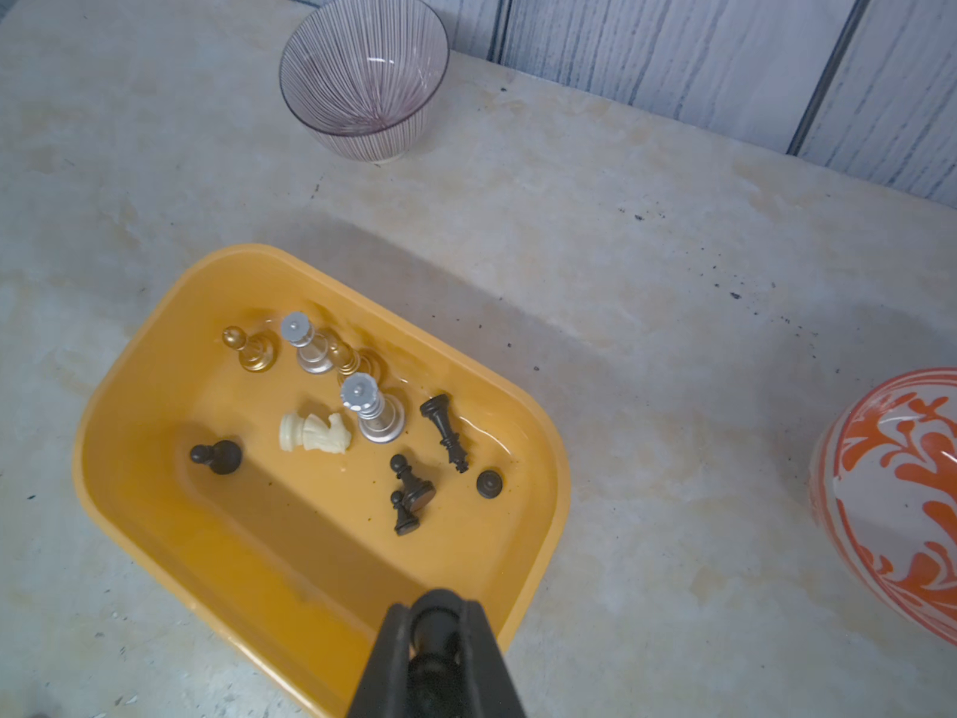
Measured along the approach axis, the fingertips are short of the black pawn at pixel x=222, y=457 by 15 centimetres.
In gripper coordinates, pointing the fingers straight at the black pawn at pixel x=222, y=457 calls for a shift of 14 centimetres left and 7 centimetres down.
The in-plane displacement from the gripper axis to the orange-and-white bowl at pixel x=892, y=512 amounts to 24 centimetres right and 7 centimetres down.
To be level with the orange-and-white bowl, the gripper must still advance 10 centimetres.
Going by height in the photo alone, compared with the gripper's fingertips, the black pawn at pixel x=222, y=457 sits higher.
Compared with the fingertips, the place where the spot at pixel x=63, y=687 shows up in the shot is lower.
